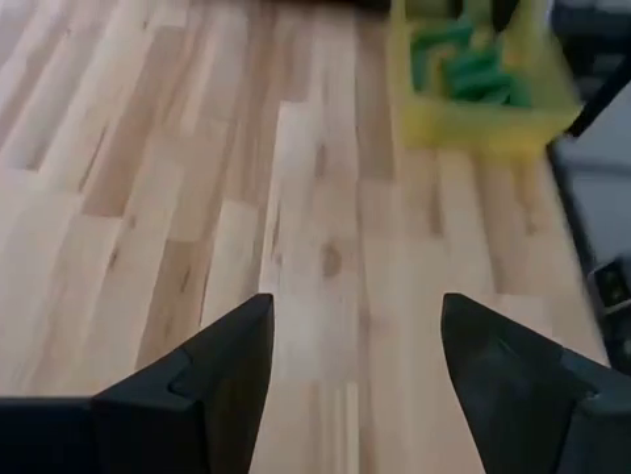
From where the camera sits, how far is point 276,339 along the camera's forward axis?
356mm

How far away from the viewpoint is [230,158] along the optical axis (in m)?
0.446

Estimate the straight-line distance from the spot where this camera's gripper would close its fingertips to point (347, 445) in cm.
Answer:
25.2

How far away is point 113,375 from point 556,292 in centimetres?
40.0

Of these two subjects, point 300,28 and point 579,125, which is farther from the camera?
point 579,125

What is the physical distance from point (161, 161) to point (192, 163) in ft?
0.103

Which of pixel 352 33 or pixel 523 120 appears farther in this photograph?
pixel 352 33

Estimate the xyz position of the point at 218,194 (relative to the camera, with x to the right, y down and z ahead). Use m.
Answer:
(-0.095, -0.042, 0.422)

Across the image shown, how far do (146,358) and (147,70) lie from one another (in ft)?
1.106

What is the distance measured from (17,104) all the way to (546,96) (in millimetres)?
591

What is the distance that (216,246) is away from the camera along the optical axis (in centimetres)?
39.3

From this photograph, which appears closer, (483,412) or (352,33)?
(483,412)

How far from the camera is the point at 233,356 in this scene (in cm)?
7.2

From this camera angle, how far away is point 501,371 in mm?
76

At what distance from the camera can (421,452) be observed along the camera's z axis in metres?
0.323

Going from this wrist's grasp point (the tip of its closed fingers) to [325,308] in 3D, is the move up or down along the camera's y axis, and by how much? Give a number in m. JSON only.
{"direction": "down", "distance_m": 0.043}

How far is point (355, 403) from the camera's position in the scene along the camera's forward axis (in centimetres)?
33.6

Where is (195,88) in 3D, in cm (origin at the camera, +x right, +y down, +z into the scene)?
(-13.8, -17.0, 49.1)

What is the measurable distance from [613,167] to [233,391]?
2224 mm

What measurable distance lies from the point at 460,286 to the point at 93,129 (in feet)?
1.321

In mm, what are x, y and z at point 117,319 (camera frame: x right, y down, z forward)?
(-162, 67, 350)

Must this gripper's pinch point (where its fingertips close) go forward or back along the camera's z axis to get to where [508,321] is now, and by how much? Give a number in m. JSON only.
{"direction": "back", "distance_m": 0.022}

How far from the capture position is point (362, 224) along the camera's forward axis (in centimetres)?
42.2

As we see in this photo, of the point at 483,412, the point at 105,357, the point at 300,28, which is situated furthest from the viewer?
the point at 300,28

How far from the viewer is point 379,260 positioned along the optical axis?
1.325 feet

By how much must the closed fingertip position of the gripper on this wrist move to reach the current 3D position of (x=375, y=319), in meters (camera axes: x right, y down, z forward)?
(0.040, 0.052, 0.264)

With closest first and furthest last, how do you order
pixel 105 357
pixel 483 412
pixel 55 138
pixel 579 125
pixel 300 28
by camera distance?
pixel 483 412
pixel 105 357
pixel 55 138
pixel 300 28
pixel 579 125
